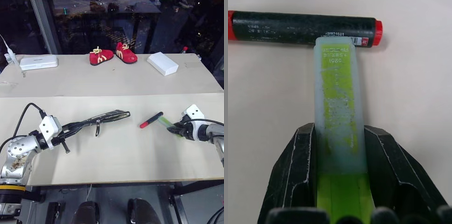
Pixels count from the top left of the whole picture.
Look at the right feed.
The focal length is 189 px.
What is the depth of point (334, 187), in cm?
8.0
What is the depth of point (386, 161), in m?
0.07
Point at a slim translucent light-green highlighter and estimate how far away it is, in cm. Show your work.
Pixel: (340, 115)
Opposite edges: (315, 131), (364, 130)
Size in the image = √((364 - 315)² + (131 - 130)²) = 49 px
Actual size ≈ 2.2 cm
Distance from the camera = focal length × actual size / size in the image = 189 × 2.2 / 49 = 8.5 cm
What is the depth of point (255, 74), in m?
0.12
